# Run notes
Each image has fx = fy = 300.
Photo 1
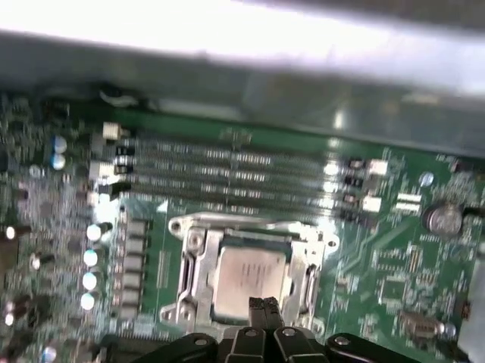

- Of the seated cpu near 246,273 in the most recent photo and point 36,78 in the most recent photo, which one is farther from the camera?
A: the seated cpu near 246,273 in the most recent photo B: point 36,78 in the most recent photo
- A
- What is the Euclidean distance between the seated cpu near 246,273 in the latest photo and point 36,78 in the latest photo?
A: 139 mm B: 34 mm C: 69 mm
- A
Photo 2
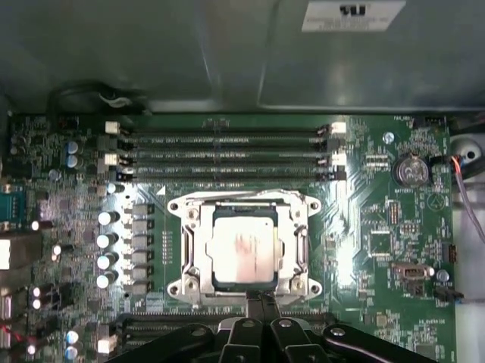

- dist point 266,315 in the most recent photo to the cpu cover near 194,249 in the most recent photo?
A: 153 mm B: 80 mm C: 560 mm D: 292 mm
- B
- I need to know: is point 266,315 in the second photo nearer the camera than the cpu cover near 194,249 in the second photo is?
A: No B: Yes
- B
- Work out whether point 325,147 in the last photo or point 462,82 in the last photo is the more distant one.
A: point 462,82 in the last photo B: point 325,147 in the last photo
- B
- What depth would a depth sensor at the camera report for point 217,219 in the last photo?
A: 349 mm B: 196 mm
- B
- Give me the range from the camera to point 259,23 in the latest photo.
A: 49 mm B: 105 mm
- B
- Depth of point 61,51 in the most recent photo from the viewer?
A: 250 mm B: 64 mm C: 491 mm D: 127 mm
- D
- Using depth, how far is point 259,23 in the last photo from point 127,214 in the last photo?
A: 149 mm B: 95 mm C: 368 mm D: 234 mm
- A
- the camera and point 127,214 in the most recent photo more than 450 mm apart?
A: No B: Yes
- A
